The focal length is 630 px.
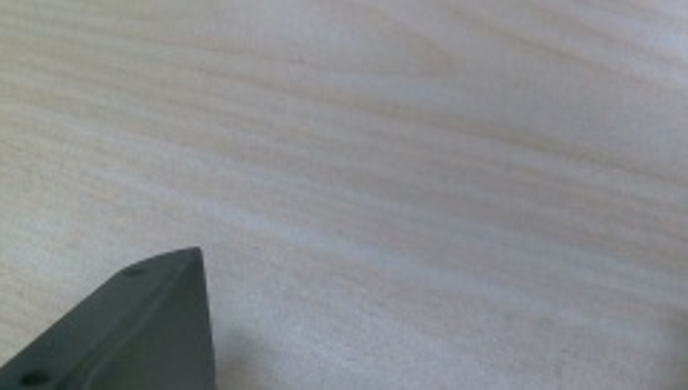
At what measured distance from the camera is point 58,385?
6.0 cm

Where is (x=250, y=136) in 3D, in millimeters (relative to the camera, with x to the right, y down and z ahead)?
(-18, -12, 129)

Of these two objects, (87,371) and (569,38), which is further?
(569,38)

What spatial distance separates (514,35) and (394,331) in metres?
0.074

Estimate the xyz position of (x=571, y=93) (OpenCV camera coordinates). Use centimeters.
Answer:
(4.8, -2.1, 12.8)

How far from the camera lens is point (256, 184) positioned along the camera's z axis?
0.122 metres

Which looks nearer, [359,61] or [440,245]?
[440,245]

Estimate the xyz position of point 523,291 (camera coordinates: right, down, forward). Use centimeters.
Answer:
(3.1, 1.7, 10.6)

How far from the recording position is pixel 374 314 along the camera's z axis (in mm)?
106

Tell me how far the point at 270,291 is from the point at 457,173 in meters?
0.042

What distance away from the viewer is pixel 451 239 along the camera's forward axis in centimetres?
11.2

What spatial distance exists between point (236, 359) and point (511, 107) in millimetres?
73

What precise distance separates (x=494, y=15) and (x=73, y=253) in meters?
0.100

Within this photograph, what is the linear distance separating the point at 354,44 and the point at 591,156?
0.186 feet

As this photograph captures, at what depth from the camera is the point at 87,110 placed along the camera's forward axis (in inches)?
5.37

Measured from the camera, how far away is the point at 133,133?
0.433 ft

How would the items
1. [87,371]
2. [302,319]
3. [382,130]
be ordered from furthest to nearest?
[382,130] > [302,319] > [87,371]

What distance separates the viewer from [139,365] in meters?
0.071

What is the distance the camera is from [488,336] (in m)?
0.102

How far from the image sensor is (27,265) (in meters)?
0.117

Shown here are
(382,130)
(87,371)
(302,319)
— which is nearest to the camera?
(87,371)

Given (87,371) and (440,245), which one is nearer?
(87,371)

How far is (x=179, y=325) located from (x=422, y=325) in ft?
0.137
